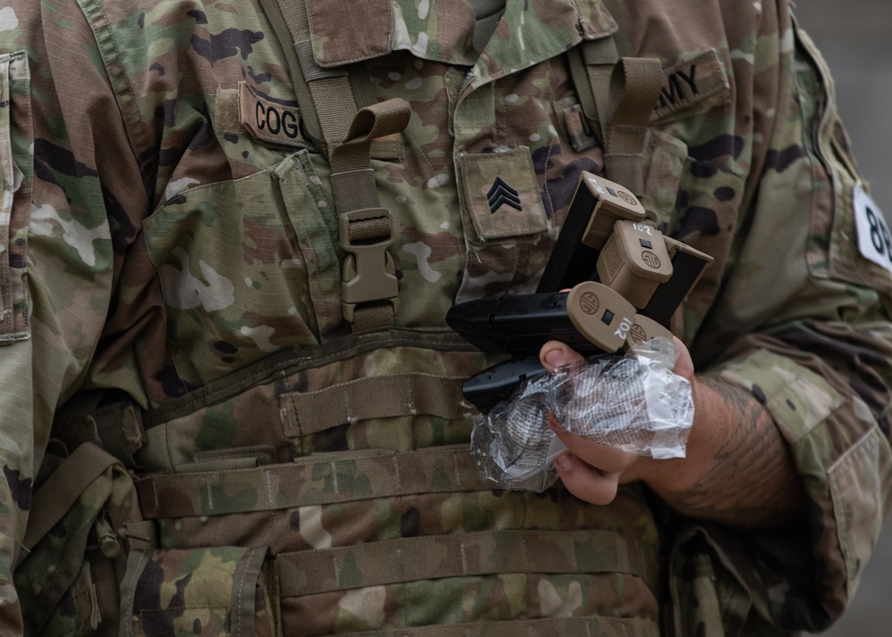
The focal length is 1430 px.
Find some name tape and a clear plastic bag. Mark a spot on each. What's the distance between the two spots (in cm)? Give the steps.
Name tape: at (269, 118), depth ≈ 85.9 cm
Clear plastic bag: at (589, 413), depth ≈ 80.4 cm
Difference in the image plane ≈ 25.5 cm
Depth difference = 85.9 − 80.4 = 5.5 cm
Total distance = √(difference in the image plane² + depth difference²) = √(25.5² + 5.5²) = 26.1 cm
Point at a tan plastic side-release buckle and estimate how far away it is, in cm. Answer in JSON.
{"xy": [367, 259], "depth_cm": 86.6}
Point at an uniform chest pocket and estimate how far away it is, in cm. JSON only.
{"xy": [245, 268], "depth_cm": 86.4}
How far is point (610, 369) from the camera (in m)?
0.806
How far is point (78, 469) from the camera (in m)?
0.873
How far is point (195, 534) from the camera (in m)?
0.887
